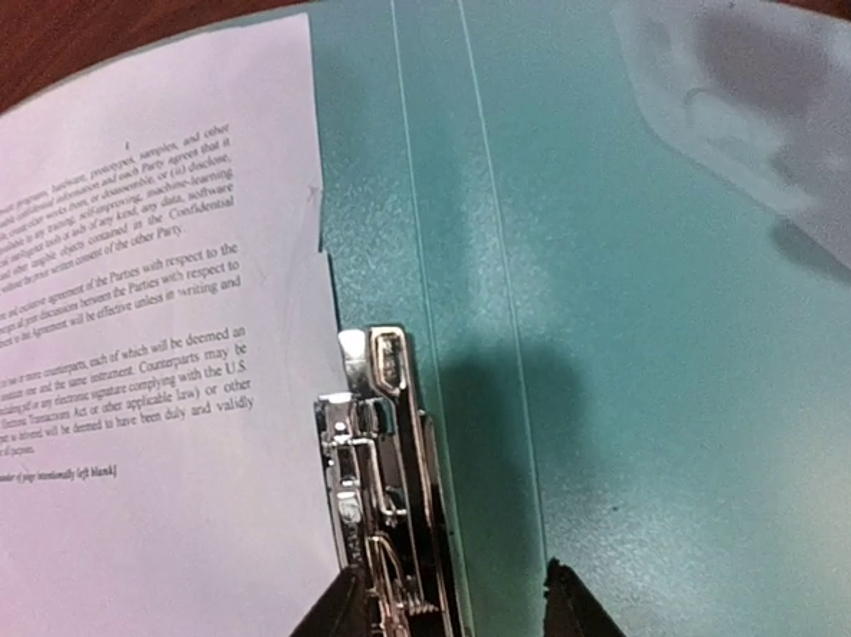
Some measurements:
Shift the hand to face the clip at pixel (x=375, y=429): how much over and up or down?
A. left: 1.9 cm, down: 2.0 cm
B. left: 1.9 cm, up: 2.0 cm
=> B.
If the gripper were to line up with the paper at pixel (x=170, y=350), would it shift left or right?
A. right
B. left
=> B.
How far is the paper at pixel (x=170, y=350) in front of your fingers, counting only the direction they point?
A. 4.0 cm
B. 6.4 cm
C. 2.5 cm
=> A.
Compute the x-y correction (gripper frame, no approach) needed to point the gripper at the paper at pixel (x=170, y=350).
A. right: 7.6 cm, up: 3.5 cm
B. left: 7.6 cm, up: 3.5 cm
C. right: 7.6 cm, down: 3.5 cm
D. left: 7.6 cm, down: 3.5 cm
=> B.
